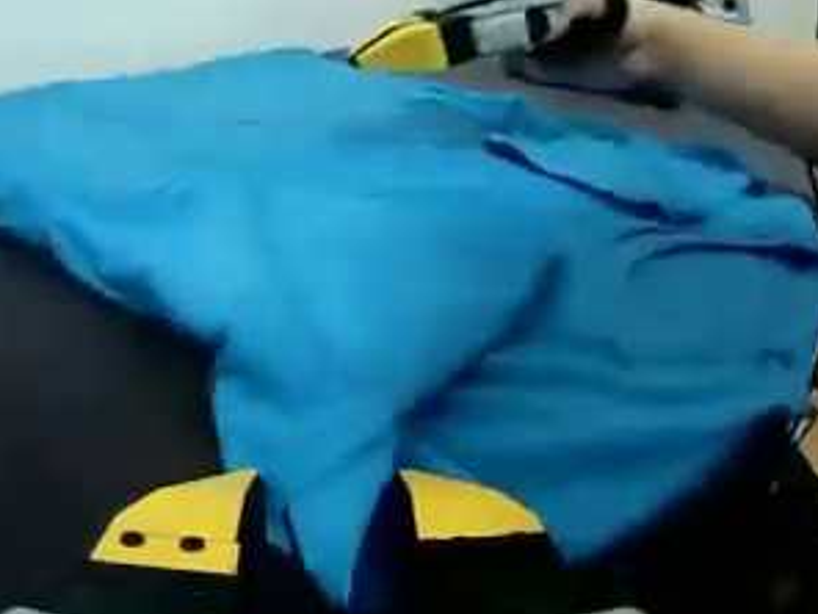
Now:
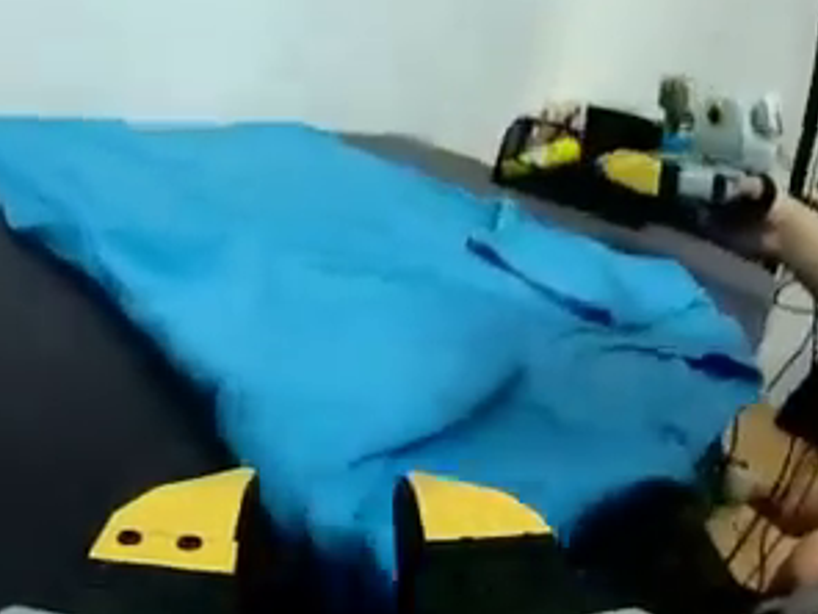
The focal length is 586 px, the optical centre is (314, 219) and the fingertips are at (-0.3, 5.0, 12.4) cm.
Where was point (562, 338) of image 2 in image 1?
[609, 245]
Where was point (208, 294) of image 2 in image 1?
[191, 244]
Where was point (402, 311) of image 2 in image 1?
[412, 230]
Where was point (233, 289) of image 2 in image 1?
[219, 234]
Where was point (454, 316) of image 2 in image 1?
[473, 230]
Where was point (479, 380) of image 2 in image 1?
[508, 294]
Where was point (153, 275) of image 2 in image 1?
[129, 235]
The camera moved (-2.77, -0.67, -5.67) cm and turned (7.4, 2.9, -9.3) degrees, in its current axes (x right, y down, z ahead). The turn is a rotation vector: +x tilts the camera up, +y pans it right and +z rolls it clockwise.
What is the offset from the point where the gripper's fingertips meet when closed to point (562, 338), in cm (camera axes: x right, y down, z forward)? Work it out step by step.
Match in image 1: (609, 245)
Lens distortion: too large to triangulate
Depth ≈ 29.3 cm
Right of the camera ≈ 13.5 cm
Down from the camera ≈ 6.5 cm
From the fingertips = (right, down, depth) - fingertips = (13.5, 6.5, 29.3) - (-0.3, 5.0, 12.4) = (13.8, 1.5, 16.9) cm
Would closing now pinch that exact spot? no
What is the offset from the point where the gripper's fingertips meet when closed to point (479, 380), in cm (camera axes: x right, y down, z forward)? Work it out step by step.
Match in image 1: (508, 294)
Lens distortion: too large to triangulate
Depth ≈ 22.6 cm
Right of the camera ≈ 6.7 cm
Down from the camera ≈ 6.6 cm
From the fingertips = (right, down, depth) - fingertips = (6.7, 6.6, 22.6) - (-0.3, 5.0, 12.4) = (7.0, 1.6, 10.2) cm
Would closing now pinch that exact spot? no
